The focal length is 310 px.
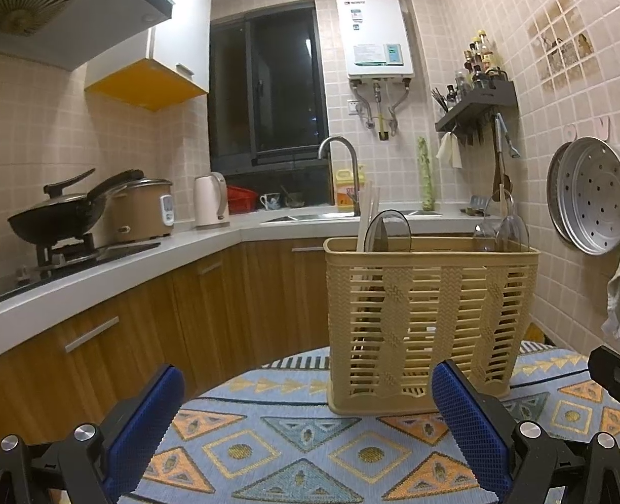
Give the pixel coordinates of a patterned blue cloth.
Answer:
(288, 455)

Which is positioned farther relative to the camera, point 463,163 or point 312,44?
point 312,44

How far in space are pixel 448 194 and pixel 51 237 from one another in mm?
1592

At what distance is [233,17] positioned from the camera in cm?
156.7

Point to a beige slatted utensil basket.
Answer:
(428, 318)

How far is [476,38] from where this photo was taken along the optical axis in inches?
35.05

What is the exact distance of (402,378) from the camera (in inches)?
9.46

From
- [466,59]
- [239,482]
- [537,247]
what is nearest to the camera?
[239,482]

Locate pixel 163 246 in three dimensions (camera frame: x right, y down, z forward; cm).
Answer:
(-38.6, -1.9, 76.0)

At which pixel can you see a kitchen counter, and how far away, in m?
[71, 283], 0.385 m

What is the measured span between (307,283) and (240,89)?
1.32 m

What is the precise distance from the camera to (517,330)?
23.2cm

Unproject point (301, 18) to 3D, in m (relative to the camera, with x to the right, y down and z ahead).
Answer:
(-0.050, -1.468, 1.542)

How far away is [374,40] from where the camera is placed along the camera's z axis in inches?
52.87

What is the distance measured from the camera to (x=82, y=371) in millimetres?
391

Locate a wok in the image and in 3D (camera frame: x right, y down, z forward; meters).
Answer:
(55, 217), at (-0.620, -0.102, 0.571)

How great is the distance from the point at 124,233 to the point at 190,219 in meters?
0.49

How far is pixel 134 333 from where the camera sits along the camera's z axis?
0.55 metres

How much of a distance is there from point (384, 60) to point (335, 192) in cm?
77.2

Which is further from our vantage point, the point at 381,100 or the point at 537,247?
the point at 381,100

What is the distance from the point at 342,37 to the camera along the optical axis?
137.1 centimetres
